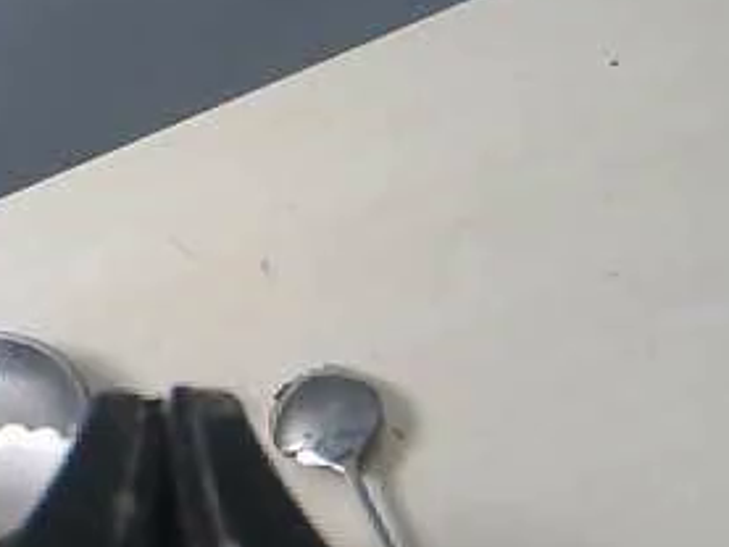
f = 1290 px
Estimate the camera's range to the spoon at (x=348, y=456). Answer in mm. about 434 mm
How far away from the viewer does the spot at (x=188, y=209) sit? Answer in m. about 0.612 m
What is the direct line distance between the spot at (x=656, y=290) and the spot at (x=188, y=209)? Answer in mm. about 243 mm
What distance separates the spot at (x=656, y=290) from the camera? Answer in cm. about 44.9 cm
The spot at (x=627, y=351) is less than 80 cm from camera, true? yes
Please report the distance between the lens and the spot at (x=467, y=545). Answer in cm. about 39.1 cm
